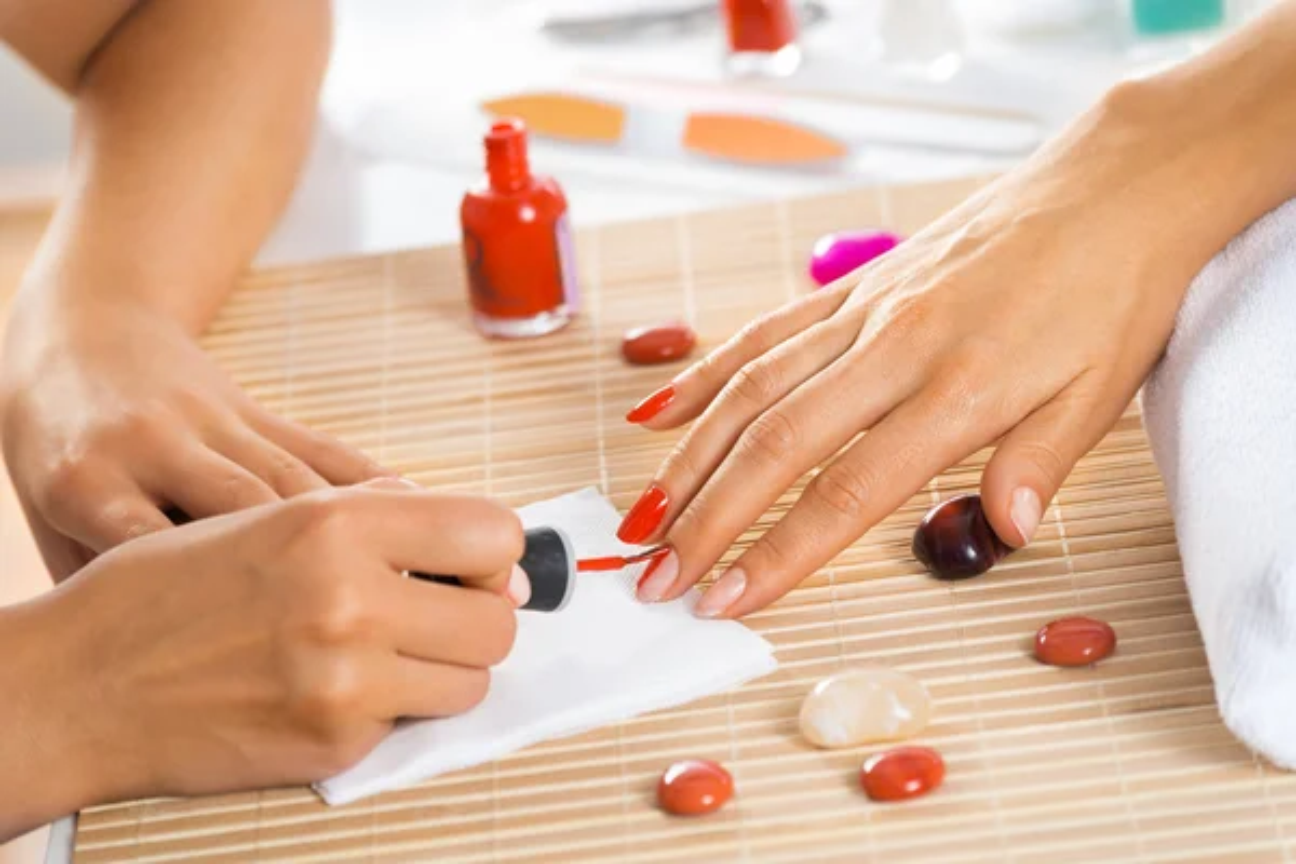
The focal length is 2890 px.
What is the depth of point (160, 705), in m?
0.639
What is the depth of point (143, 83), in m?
0.867
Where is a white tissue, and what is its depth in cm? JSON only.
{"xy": [571, 666], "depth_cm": 67.1}
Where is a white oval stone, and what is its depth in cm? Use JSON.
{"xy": [865, 707], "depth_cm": 63.5}
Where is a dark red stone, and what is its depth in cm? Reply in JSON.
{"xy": [957, 541], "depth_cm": 68.0}
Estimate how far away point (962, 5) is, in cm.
99.2
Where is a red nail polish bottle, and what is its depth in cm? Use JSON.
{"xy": [517, 243], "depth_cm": 80.3}
